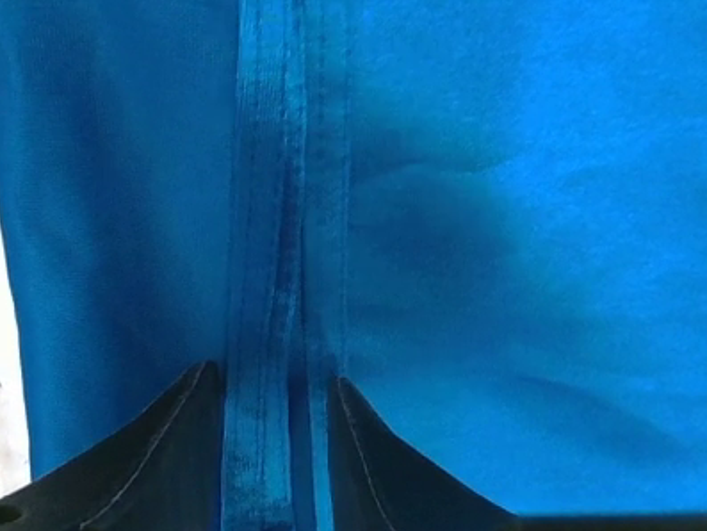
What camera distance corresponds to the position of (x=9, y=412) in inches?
5.85

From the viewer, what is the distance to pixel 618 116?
0.143 metres

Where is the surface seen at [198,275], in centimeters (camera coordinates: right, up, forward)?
(-3.2, -0.2, 14.0)

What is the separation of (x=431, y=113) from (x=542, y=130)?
0.023m

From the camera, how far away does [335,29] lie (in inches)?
5.09

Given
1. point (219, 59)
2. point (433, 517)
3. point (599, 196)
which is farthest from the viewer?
point (599, 196)

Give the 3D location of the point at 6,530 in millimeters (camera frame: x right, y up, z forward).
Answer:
(-34, -26, 64)

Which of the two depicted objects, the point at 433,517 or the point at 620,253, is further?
the point at 620,253

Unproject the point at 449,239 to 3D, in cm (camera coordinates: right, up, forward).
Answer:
(1.9, 0.5, 14.6)

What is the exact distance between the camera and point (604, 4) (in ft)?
0.445

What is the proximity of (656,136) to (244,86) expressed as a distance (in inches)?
3.24

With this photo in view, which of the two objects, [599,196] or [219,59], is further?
[599,196]

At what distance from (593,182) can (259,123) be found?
6.9cm

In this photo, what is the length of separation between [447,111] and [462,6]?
0.062 ft

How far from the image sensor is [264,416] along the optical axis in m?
0.150

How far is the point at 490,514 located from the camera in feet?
0.249

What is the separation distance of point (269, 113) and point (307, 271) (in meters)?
0.033

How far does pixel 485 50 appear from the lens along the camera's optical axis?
135 millimetres

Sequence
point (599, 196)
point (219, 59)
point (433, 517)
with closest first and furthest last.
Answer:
point (433, 517) < point (219, 59) < point (599, 196)

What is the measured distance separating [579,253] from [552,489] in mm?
60

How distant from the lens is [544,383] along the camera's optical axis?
16.0 cm

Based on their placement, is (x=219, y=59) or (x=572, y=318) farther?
(x=572, y=318)

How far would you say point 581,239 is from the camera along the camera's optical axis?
0.489 ft
